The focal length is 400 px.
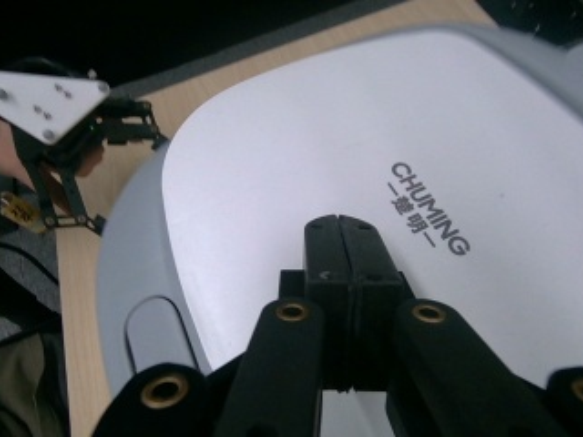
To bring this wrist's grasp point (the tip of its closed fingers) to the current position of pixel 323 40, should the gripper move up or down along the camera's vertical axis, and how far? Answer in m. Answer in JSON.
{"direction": "up", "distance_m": 0.248}

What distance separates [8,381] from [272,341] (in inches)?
21.54

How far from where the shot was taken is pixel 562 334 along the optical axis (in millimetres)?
95

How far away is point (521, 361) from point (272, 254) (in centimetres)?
7.4

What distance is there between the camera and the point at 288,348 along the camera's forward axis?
6.1 centimetres

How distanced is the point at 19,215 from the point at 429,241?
53.15 inches

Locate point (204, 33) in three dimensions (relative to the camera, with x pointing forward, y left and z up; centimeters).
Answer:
(126.2, 27.6, 59.0)

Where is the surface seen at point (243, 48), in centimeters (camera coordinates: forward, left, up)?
(135.0, 16.4, 58.2)

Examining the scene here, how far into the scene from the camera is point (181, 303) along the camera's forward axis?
0.13 meters

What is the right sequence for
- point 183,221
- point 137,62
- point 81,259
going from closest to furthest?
1. point 183,221
2. point 81,259
3. point 137,62

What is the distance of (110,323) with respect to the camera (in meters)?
0.14

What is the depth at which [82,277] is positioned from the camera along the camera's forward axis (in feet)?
1.40

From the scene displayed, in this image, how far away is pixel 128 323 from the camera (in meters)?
0.14

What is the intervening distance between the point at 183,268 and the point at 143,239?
21 mm

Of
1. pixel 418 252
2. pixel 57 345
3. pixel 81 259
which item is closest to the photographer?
pixel 418 252

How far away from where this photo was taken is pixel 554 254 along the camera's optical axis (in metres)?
0.11

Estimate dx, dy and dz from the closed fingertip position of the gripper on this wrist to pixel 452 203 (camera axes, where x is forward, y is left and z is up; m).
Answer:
(0.019, -0.044, 0.012)

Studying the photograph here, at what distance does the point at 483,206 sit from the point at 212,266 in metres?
0.09

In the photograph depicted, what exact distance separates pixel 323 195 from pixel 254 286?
45 millimetres

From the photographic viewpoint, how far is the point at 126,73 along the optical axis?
128.5cm

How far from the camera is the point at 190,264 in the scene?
5.42 inches

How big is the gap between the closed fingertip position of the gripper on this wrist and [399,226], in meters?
0.03

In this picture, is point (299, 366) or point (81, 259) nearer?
point (299, 366)

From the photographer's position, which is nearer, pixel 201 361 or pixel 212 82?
pixel 201 361

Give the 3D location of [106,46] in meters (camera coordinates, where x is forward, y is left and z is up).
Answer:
(1.185, 0.553, 0.516)

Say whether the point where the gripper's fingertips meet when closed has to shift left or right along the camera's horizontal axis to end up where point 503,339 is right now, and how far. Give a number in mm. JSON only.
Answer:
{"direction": "right", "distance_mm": 42}

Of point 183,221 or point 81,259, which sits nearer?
point 183,221
